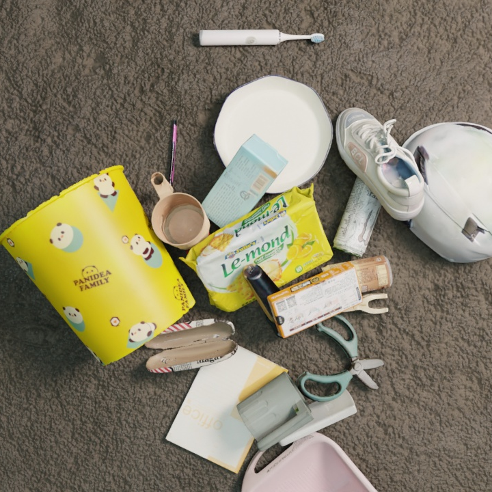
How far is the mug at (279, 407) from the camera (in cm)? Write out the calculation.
Edges: (247, 429), (301, 393)
Physical span parallel to the image plane ≈ 10.9 cm
Span in pixels = √((301 - 247)² + (429 - 393)²) = 65 px
Focal length ≈ 630 px
Distance from the camera = focal length · physical span / span in pixels = 630 · 10.9 / 65 = 105.6 cm
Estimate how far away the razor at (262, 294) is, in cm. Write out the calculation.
Edges: (244, 268), (280, 335)
Physical span parallel to the image plane ≈ 13.0 cm
Span in pixels = √((280 - 244)² + (335 - 268)²) = 76 px
Distance from the camera = focal length · physical span / span in pixels = 630 · 13.0 / 76 = 107.8 cm
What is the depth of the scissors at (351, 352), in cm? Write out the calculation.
Edges: (337, 314), (337, 397)
Physical span parallel to the image plane ≈ 14.6 cm
Span in pixels = 397 - 314 = 83 px
Distance from the camera = focal length · physical span / span in pixels = 630 · 14.6 / 83 = 110.8 cm
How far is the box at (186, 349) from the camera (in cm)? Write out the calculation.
Edges: (145, 364), (236, 343)
Physical span parallel to the image plane ≈ 16.0 cm
Span in pixels = √((236 - 145)² + (364 - 343)²) = 93 px
Distance from the camera = focal length · physical span / span in pixels = 630 · 16.0 / 93 = 108.4 cm
